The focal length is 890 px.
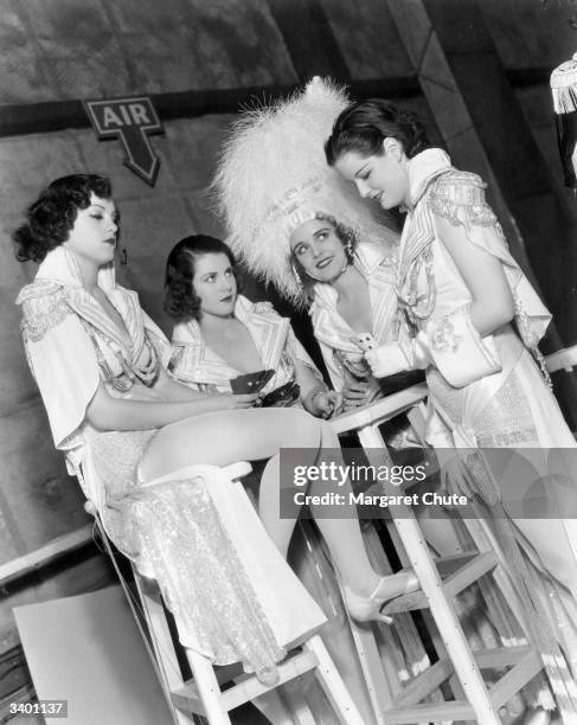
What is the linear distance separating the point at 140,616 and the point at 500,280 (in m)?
1.77

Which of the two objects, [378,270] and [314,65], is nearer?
[378,270]

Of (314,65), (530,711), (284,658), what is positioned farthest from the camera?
(314,65)

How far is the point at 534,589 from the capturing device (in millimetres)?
2500

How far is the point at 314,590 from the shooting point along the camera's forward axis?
2.83 metres

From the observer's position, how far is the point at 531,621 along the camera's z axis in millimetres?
2535

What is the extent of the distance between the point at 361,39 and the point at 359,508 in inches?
114

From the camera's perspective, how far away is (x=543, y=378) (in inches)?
99.8

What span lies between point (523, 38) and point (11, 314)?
11.8 feet

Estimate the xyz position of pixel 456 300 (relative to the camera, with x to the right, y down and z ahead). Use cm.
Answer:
(46, -17, 243)

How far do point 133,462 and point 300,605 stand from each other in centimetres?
64

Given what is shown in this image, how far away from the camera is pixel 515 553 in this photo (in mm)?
2541

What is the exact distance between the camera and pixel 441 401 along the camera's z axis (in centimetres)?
256

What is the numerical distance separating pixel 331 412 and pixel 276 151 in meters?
0.93

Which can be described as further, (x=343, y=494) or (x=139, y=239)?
(x=139, y=239)

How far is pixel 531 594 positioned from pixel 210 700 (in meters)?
0.95

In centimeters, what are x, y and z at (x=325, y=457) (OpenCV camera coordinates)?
(11, 27, 254)

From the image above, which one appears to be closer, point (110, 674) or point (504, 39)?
point (110, 674)

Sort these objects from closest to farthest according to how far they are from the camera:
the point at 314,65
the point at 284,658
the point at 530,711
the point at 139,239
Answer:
the point at 284,658
the point at 530,711
the point at 139,239
the point at 314,65

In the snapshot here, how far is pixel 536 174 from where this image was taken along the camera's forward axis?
4668 mm

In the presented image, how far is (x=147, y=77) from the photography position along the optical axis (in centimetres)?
387

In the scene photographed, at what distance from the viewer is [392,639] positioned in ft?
9.70

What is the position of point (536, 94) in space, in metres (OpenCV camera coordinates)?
(1.45, -1.57, 5.18)
